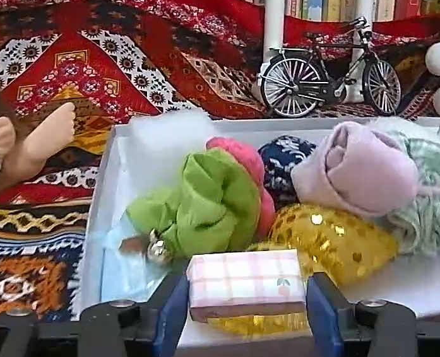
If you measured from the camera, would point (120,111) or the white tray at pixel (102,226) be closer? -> the white tray at pixel (102,226)
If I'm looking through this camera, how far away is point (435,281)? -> 26.2 centimeters
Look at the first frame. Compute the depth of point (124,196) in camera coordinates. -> 33.8 centimeters
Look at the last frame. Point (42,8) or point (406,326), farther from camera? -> point (42,8)
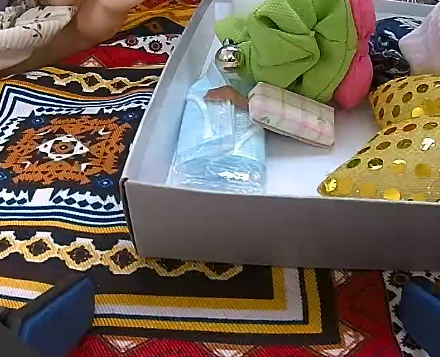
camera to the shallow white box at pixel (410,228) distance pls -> 14.4 centimeters
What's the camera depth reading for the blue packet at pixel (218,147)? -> 20.2 centimeters
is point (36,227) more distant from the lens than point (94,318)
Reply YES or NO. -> YES
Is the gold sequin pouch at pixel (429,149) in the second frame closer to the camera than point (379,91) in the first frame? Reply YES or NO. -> YES
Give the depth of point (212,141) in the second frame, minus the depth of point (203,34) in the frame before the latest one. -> -27.9 centimeters
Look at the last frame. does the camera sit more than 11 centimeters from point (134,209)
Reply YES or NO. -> YES
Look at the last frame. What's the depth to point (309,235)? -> 15.0 centimeters
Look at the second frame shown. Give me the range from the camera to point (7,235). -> 17.7 centimeters
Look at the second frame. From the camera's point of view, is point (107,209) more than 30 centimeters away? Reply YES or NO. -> NO
